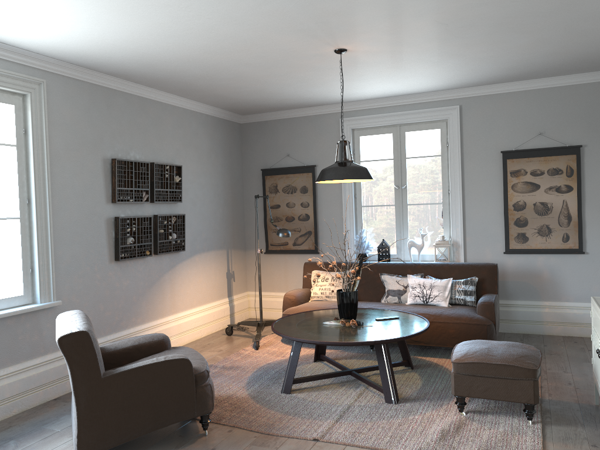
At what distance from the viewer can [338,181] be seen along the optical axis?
14.9ft

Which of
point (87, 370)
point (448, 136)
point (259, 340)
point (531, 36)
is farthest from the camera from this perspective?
point (448, 136)

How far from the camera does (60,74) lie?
4355 millimetres

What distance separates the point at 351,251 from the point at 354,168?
2511mm

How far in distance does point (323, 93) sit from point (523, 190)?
7.99 ft

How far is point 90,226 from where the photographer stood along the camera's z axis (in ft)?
15.1

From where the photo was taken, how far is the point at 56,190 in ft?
14.1

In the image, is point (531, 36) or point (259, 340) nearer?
point (531, 36)

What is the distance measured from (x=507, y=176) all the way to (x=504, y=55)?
1.55 m

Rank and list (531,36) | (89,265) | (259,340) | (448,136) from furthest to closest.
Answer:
(448,136), (259,340), (89,265), (531,36)

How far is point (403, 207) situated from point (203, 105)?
2.68 metres

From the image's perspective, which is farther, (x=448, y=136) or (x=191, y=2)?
(x=448, y=136)

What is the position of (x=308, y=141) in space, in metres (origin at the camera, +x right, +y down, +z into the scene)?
(0.11, -1.03, 6.69)

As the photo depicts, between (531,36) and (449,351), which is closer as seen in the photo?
(531,36)

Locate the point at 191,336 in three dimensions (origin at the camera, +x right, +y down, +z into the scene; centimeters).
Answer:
(-122, 130, 587)

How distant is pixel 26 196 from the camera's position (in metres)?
4.10

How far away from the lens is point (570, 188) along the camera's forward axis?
5.46 m

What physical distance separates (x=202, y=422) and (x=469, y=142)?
4209 millimetres

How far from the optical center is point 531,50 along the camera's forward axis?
4474mm

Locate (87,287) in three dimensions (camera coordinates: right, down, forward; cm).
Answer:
(-187, 58, 456)

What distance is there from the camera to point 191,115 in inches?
238

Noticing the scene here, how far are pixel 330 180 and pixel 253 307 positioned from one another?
3.09 meters

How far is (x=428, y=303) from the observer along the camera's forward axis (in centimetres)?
520
